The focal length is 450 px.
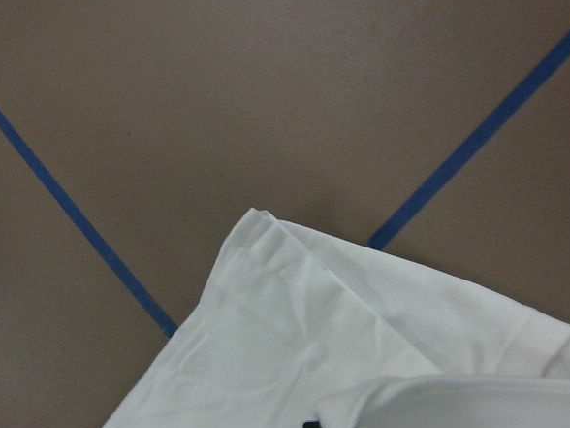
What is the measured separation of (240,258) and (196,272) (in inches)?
1.34

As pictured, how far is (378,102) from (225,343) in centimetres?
17.7

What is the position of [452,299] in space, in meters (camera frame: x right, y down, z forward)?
(0.093, 0.047, 0.248)

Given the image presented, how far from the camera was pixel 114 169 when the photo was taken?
323mm

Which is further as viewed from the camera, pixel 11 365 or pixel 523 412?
pixel 11 365

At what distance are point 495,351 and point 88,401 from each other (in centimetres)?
26.3

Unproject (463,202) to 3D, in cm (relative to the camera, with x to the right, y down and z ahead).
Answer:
(10.0, -0.7, 25.0)

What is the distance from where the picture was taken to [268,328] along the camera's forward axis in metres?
0.28

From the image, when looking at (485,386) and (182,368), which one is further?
(182,368)

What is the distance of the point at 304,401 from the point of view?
0.869 feet

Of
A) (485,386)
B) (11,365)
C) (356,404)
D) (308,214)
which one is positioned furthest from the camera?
(11,365)

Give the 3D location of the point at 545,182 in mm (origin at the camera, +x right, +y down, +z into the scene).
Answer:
(140, -17, 239)

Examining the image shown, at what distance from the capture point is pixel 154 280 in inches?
12.02

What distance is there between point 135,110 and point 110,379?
18.8 centimetres

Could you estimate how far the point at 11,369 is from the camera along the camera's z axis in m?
0.33

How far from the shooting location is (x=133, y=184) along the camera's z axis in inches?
12.50

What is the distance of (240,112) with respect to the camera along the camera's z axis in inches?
11.74

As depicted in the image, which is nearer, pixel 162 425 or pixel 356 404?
pixel 356 404

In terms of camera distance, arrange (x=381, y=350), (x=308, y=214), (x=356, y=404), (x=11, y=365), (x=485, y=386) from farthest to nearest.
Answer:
(x=11, y=365) > (x=308, y=214) > (x=381, y=350) > (x=485, y=386) > (x=356, y=404)

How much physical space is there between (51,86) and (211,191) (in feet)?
0.53

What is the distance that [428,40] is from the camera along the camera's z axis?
26.2 centimetres

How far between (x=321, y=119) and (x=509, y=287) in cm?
14.5

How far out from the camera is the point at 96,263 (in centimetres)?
32.0
